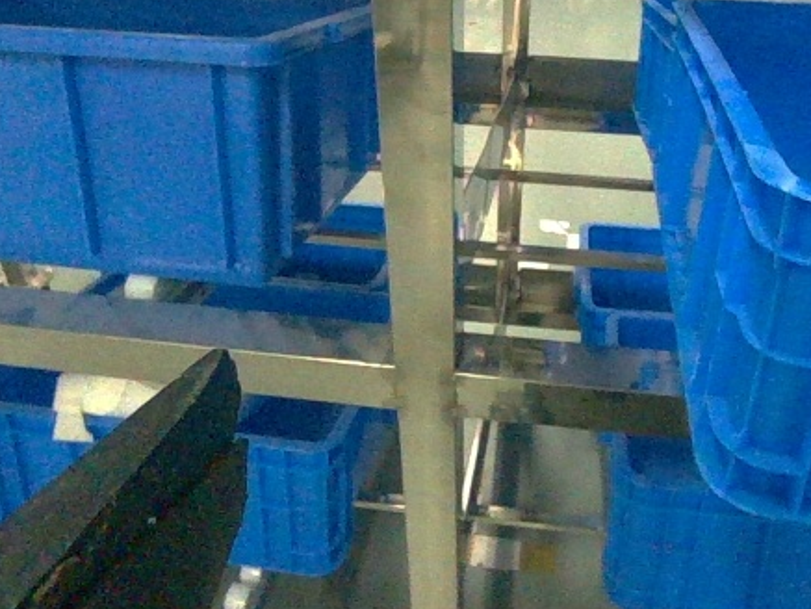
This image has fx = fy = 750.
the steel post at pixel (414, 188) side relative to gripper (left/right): left
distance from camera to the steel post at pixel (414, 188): 39 centimetres
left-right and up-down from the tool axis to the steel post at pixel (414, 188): 5 centimetres left, 13 centimetres down
